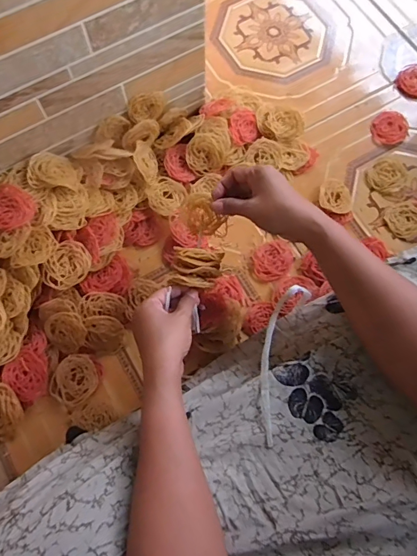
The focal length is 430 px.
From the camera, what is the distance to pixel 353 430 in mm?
449

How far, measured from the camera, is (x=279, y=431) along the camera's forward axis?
452 mm

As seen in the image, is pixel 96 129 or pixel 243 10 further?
pixel 243 10

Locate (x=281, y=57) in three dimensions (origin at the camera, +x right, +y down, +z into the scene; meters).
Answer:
(0.129, -0.392, 0.754)

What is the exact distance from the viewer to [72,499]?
0.381 metres

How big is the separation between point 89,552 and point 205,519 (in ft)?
0.327

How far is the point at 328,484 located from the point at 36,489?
0.934ft

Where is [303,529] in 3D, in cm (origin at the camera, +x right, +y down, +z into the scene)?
(8.9, 23.7, 40.0)

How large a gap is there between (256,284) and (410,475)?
304mm

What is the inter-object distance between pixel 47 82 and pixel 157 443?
418 mm

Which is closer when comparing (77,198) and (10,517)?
(10,517)

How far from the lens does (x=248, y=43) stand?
0.760 m

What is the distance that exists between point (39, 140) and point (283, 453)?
0.489 metres

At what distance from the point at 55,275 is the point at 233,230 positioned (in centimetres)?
26.4

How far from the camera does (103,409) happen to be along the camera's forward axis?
0.569 meters

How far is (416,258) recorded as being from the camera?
0.485 m

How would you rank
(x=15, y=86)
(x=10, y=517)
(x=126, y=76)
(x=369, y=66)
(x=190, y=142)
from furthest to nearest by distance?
(x=369, y=66), (x=190, y=142), (x=126, y=76), (x=15, y=86), (x=10, y=517)

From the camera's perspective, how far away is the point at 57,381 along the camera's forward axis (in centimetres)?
56.5

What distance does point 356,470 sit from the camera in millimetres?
432

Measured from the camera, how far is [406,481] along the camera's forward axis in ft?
1.354

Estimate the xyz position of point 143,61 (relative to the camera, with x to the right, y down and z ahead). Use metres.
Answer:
(-0.083, -0.279, 0.548)

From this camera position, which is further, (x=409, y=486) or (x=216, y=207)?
(x=216, y=207)

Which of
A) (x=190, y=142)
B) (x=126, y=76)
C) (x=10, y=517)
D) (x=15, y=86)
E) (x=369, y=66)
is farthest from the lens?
(x=369, y=66)
